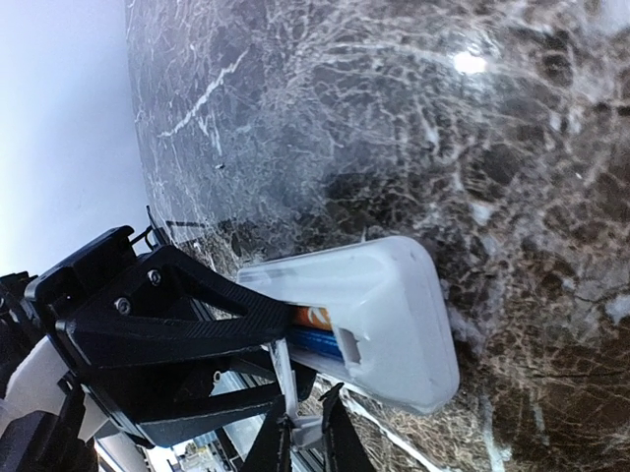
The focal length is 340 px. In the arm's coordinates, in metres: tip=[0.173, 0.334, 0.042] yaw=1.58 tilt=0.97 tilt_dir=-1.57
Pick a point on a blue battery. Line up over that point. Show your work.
Blue battery: at (317, 341)
Where the gripper would land: (306, 407)
Offset right in the picture ≈ -0.018 m (measured in the arm's xy plane; from this camera angle, the point appears right of the landing spot)
Offset up in the picture ≈ 0.006 m
Picture right, in the arm's axes = (cos(yaw), sin(yaw)) = (cos(1.58), sin(1.58)) = (-0.009, 1.000)
Picture up, in the arm's axes = (-sin(yaw), cos(yaw)) = (-1.000, -0.009)
Move = offset right × picture right + offset up × picture up = -0.018 × (-0.009, 1.000) + 0.006 × (-1.000, -0.009) = (-0.006, -0.018) m
Goal = tip + move = (0.173, 0.334) + (-0.006, -0.018) = (0.167, 0.316) m
Length of the move = √((-0.006)² + (-0.018)²) = 0.019 m
Lined up already (within 0.02 m)? 0.019 < 0.02, so yes
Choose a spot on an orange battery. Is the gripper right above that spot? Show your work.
Orange battery: at (312, 317)
Where the gripper would land: (306, 407)
Offset right in the picture ≈ -0.021 m
Offset up in the picture ≈ 0.015 m
Picture right, in the arm's axes = (cos(yaw), sin(yaw)) = (cos(1.58), sin(1.58)) = (-0.009, 1.000)
Picture up, in the arm's axes = (-sin(yaw), cos(yaw)) = (-1.000, -0.009)
Move = offset right × picture right + offset up × picture up = -0.021 × (-0.009, 1.000) + 0.015 × (-1.000, -0.009) = (-0.015, -0.021) m
Goal = tip + move = (0.173, 0.334) + (-0.015, -0.021) = (0.158, 0.313) m
Length of the move = √((-0.015)² + (-0.021)²) = 0.026 m
Lined up (within 0.02 m)? 0.026 ≥ 0.02, so no
